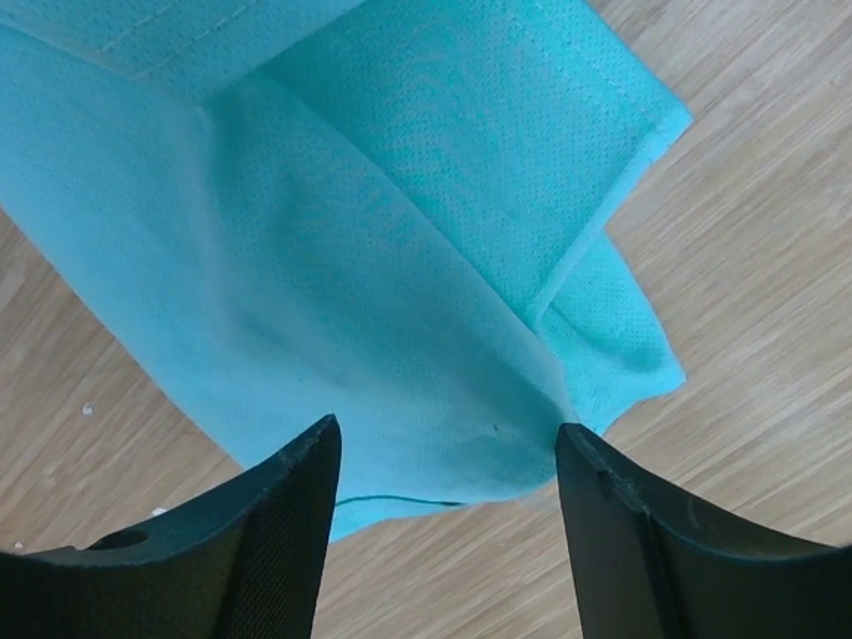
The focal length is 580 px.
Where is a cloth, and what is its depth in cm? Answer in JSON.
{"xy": [335, 206], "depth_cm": 14.0}
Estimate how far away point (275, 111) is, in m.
0.130
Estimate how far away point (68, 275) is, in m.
0.157
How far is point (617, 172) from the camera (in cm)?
15.4
